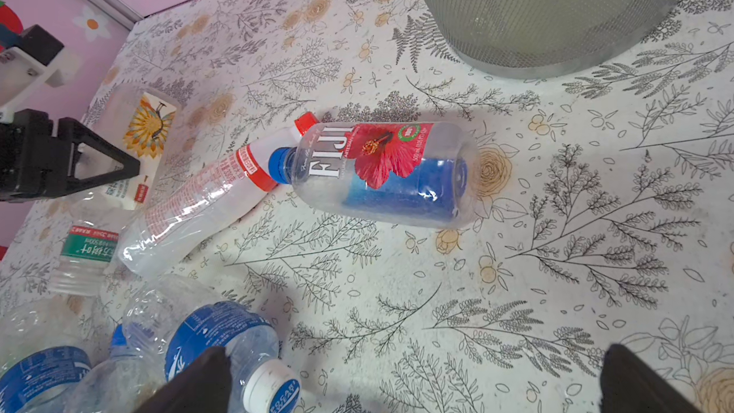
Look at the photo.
In image terms, the vertical direction the green-printed label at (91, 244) must move to reach the white-capped bottle at (178, 320) is down.
direction to move the white-capped bottle at (178, 320) to reach the Fiji bottle at (374, 171), left or right: right
Measured against the Fiji bottle at (374, 171), the green-printed label falls to the left in the image.
